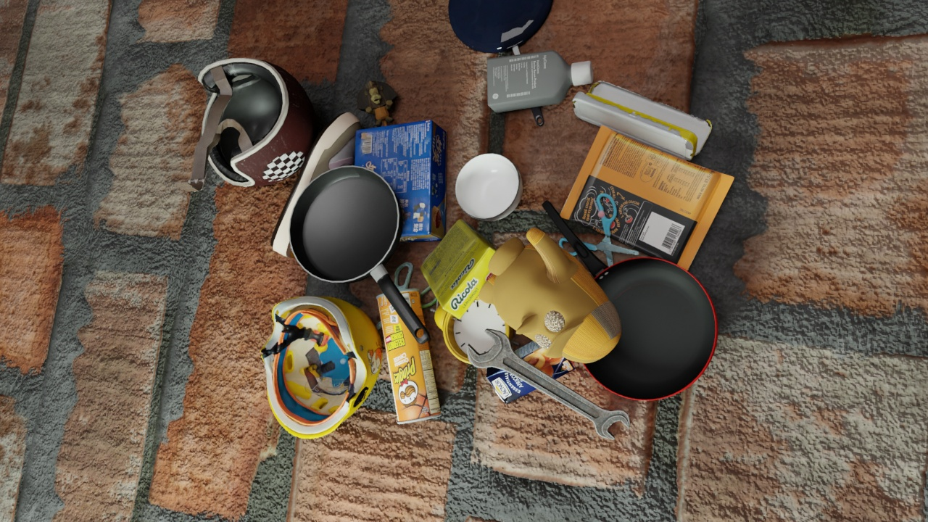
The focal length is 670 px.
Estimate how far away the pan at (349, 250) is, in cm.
111.1
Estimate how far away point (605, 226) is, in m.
1.050
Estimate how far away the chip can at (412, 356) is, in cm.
112.1
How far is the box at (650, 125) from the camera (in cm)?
104.1
